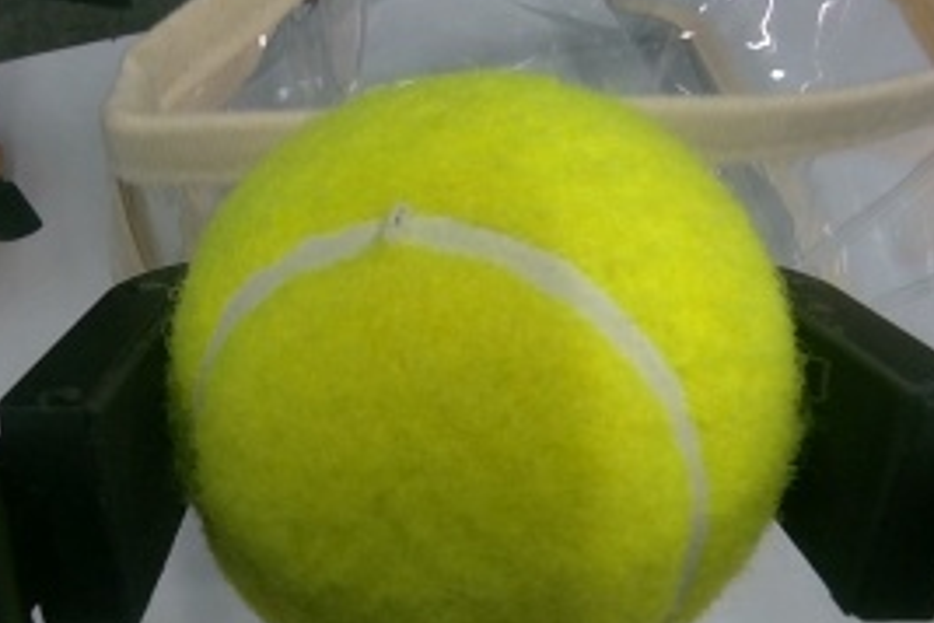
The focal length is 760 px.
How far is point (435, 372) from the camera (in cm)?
6.4
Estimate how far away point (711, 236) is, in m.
0.072
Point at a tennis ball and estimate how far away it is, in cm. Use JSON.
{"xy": [487, 379], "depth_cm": 6.4}
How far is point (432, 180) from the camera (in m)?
0.068
